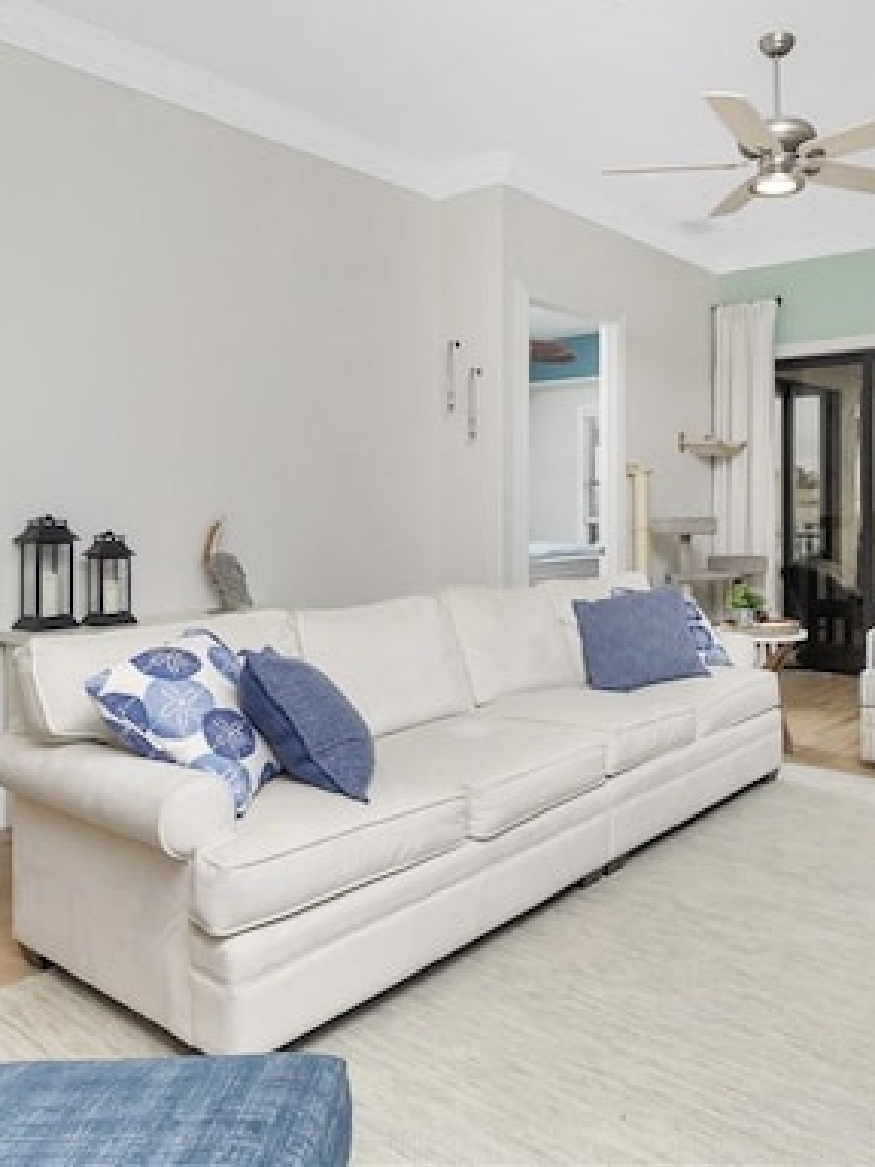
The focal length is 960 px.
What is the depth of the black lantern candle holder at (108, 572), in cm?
373.0
